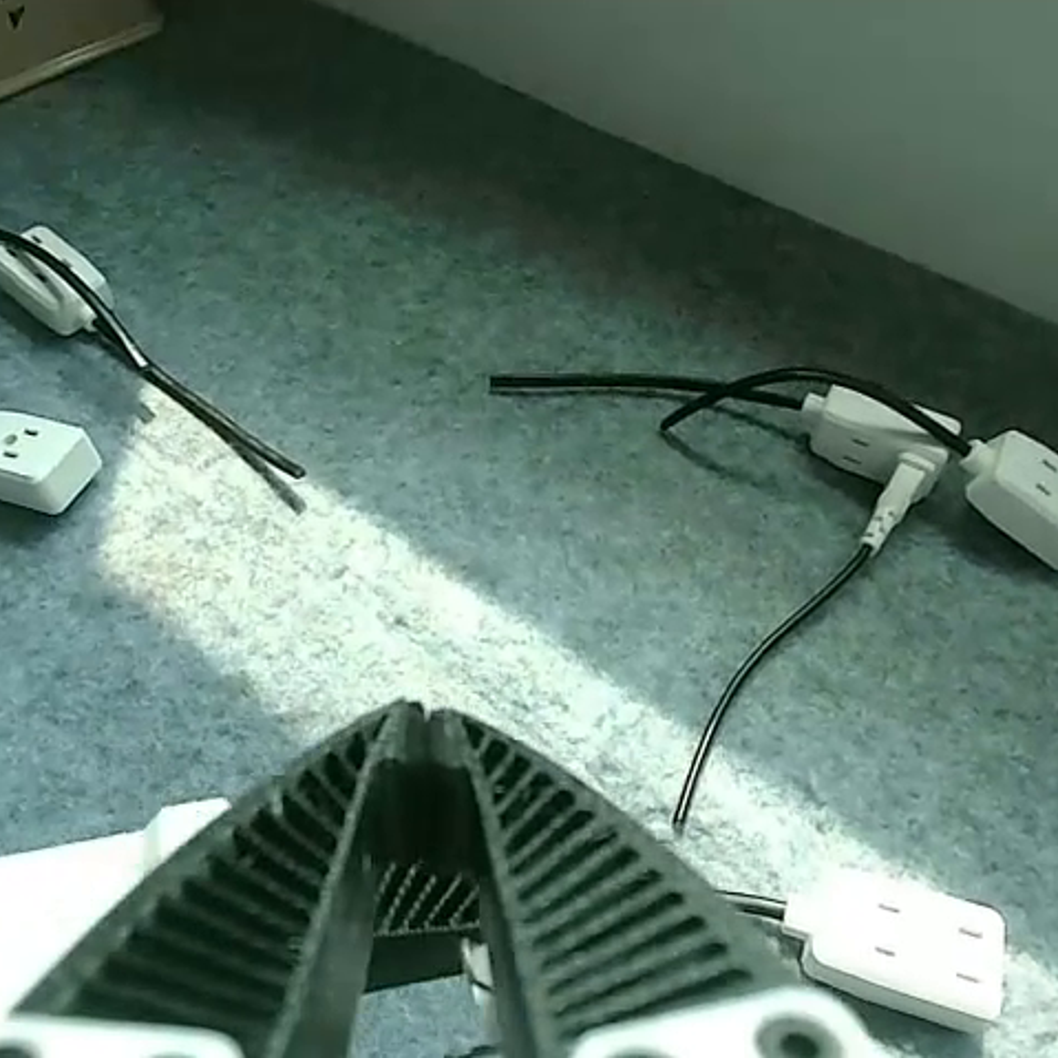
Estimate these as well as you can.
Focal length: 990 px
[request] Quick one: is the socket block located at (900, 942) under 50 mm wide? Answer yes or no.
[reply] Yes
